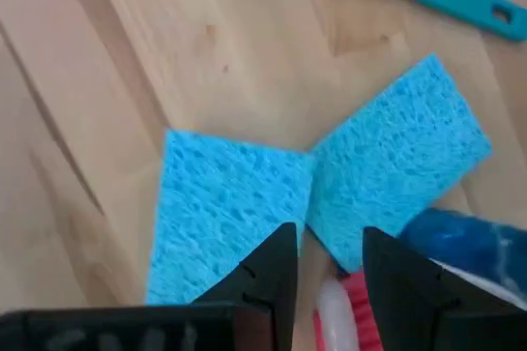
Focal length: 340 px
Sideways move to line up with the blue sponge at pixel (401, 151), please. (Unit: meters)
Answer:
0.038 meters right
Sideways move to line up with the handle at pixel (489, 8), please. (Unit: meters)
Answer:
0.091 meters right
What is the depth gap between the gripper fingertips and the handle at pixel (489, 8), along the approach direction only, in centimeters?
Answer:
10.7 centimeters
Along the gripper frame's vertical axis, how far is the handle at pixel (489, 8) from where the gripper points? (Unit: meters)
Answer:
0.082 meters up
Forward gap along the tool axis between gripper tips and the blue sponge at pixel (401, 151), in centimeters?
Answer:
6.6 centimeters
